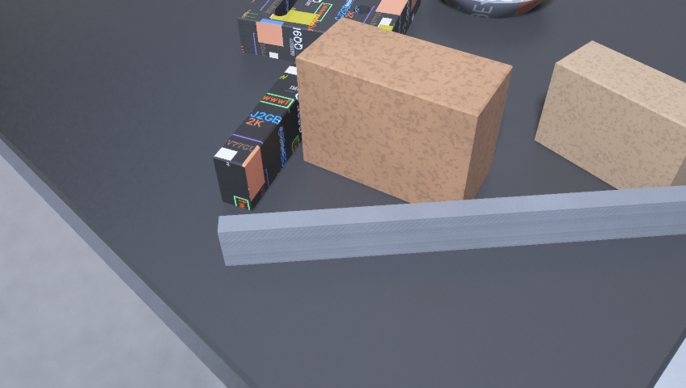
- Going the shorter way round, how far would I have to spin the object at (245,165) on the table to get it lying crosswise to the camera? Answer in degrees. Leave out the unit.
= 68
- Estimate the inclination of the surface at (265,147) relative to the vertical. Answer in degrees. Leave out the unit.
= 1
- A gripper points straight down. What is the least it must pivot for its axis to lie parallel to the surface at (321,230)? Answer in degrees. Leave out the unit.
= 0
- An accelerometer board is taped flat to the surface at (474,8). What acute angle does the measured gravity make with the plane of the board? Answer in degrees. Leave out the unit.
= 36
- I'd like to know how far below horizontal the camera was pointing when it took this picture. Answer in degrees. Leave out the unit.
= 45
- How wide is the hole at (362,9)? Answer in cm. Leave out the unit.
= 1.0
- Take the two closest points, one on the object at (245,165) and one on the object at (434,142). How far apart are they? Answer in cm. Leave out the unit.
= 0.7
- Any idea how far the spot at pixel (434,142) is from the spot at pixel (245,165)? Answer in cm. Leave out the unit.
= 8.0
